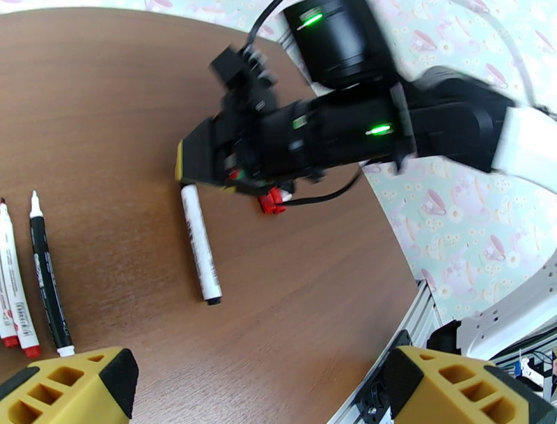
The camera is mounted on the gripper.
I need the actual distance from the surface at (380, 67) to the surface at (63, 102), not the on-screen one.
31.1 cm.

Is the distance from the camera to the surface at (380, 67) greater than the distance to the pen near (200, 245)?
No.

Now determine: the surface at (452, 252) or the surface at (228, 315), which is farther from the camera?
The surface at (452, 252).

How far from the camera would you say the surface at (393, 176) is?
64.0 cm.

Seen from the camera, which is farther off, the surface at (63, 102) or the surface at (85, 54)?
The surface at (85, 54).

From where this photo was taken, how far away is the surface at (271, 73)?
55.4 cm.

